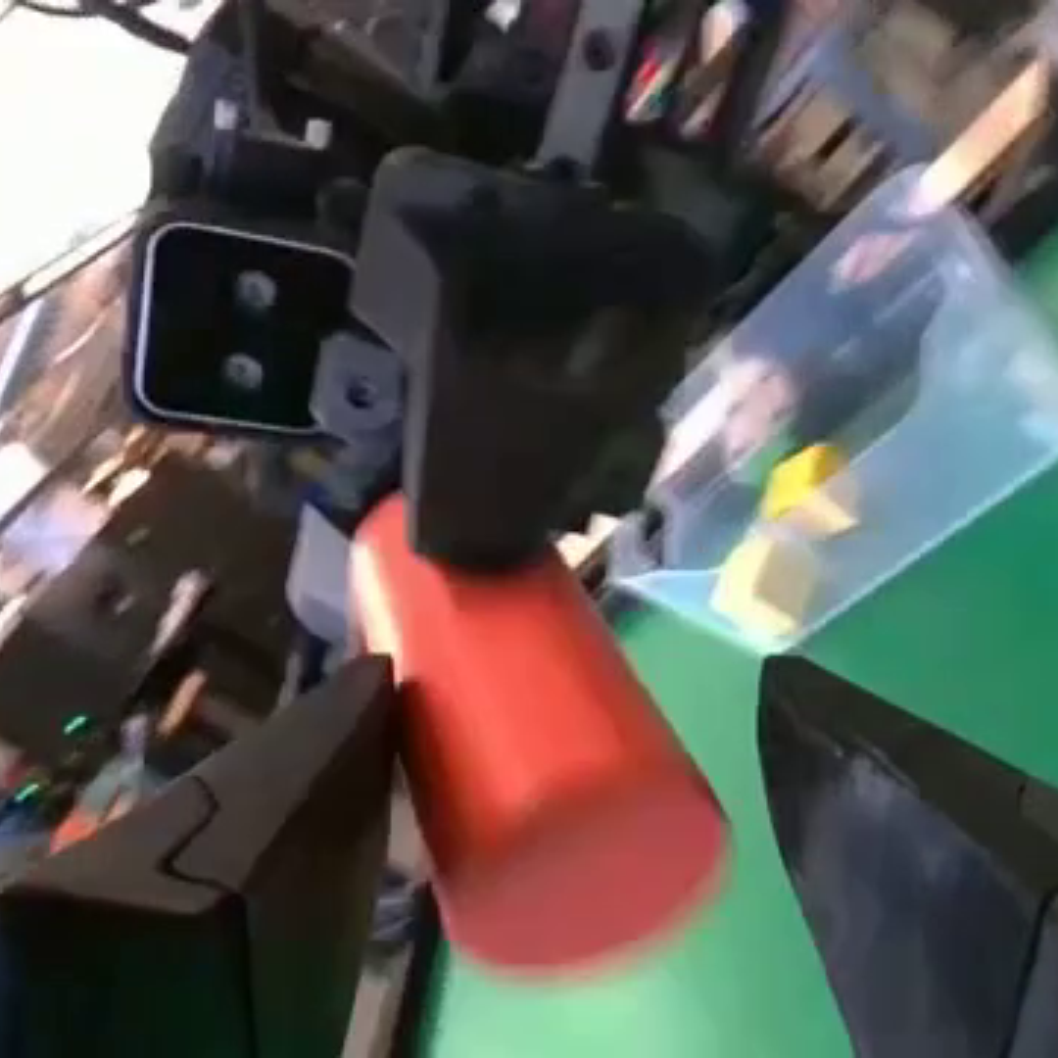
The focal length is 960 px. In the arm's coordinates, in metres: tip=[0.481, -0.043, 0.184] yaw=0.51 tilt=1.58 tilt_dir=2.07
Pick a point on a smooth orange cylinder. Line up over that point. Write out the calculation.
Smooth orange cylinder: pixel (571, 821)
Spot straight below the gripper: (591, 703)
Gap right in the image ≈ -0.004 m
Gap up in the image ≈ -0.019 m
Image right, in the arm's axes = (cos(yaw), sin(yaw)) = (cos(0.51), sin(0.51)) = (0.873, 0.488)
Image up, in the arm's axes = (-sin(yaw), cos(yaw)) = (-0.488, 0.873)
Move = gap right × image right + gap up × image up = -0.004 × (0.873, 0.488) + (-0.019) × (-0.488, 0.873) = (0.006, -0.019) m
New position = tip + move = (0.481, -0.043) + (0.006, -0.019) = (0.487, -0.062) m
Length of the move = √(0.006² + (-0.019)²) = 0.01992 m
Lined up before the move (within 0.02 m)? 0.01992 < 0.02, so yes
